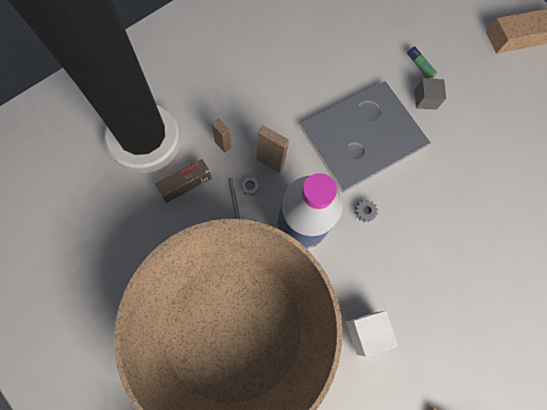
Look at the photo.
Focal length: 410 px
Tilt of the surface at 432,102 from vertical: 0 degrees
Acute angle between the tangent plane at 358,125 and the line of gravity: 90 degrees
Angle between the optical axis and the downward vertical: 18 degrees
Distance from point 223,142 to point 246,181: 2.2 in
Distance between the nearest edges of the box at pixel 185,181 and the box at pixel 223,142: 1.2 in
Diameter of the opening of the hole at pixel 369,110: 1.2 in
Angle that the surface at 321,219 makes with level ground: 60 degrees
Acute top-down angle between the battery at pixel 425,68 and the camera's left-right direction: 57 degrees
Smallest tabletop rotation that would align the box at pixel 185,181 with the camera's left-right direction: 32 degrees
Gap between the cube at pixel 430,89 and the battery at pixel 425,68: 0.6 in
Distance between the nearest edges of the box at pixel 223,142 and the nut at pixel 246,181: 1.8 in
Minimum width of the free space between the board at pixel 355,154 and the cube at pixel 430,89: 0.7 in
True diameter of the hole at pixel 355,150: 0.9 in
